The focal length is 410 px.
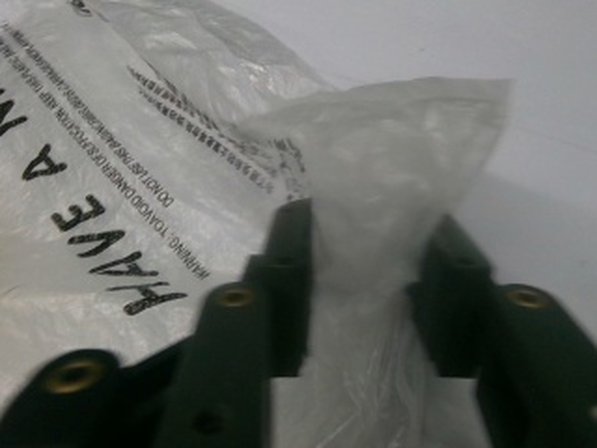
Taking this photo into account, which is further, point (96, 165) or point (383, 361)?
point (96, 165)

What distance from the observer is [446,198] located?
100 mm

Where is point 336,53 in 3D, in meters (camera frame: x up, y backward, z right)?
(0.064, -0.151, 0.015)

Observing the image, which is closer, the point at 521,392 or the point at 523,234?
the point at 521,392

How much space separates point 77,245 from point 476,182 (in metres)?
0.10

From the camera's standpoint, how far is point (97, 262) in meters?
0.10

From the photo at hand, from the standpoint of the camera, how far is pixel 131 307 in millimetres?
95

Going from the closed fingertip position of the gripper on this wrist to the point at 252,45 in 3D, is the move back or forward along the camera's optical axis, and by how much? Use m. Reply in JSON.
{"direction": "forward", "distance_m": 0.035}

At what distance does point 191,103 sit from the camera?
0.13m

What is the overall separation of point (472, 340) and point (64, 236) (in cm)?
10.1

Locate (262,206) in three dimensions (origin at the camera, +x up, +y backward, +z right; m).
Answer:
(0.005, -0.106, -0.009)

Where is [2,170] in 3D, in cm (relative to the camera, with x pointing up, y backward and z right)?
(1.6, -12.7, -8.8)

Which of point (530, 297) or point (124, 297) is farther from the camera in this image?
point (124, 297)

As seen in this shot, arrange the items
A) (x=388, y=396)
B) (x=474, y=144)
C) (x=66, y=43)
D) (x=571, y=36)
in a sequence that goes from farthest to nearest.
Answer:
1. (x=66, y=43)
2. (x=571, y=36)
3. (x=474, y=144)
4. (x=388, y=396)

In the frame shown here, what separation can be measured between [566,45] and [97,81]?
0.17 m

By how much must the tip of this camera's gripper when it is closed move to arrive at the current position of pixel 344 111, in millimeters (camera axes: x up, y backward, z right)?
(40, -7, -3)

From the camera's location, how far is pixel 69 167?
12.5 centimetres

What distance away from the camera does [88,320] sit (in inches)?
3.75

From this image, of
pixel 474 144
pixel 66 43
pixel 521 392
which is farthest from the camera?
pixel 66 43

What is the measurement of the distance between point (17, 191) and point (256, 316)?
0.09 meters

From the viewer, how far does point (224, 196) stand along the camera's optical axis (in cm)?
10.9

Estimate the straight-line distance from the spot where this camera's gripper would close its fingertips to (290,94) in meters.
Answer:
0.06

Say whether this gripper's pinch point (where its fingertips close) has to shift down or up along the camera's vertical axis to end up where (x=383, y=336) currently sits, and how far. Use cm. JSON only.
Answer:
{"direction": "down", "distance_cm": 1.9}

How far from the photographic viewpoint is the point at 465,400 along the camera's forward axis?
8.4cm

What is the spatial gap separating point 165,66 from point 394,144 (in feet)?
0.29

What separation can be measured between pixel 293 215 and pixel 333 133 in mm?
33

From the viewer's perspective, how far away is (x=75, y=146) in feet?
0.43
